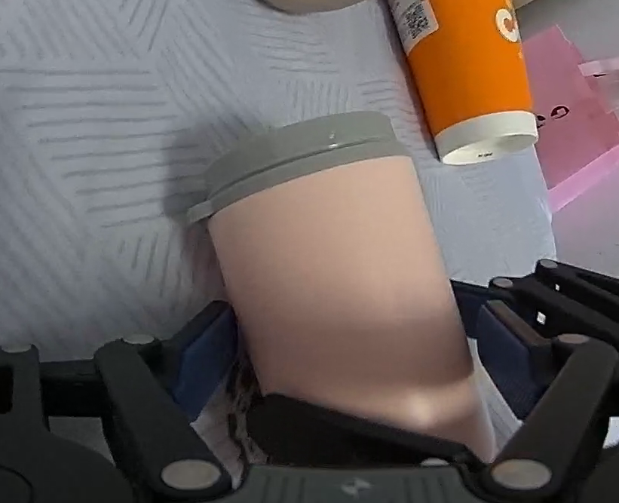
In the comparison between the surface at 564,286 and the surface at 570,427, the closer to the camera is the surface at 570,427.
The surface at 56,50 sits one hundred thirty-seven millimetres from the camera.
As the crow flies, the surface at 564,286 to the surface at 65,269 is one hundred sixty-six millimetres.
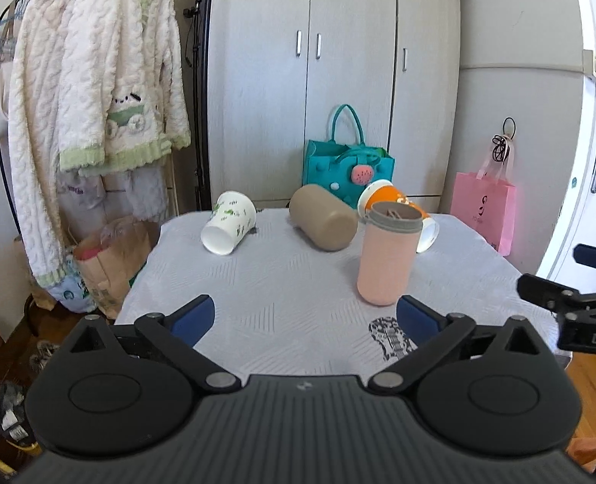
In the comparison between the surface at 438,185 and the surface at 366,48, the closer to the camera is the surface at 366,48.
The surface at 79,238 sits one thousand ninety-three millimetres from the camera.
As the crow flies, the surface at 63,180 to the surface at 307,15 is one thousand one hundred fifty-four millimetres.
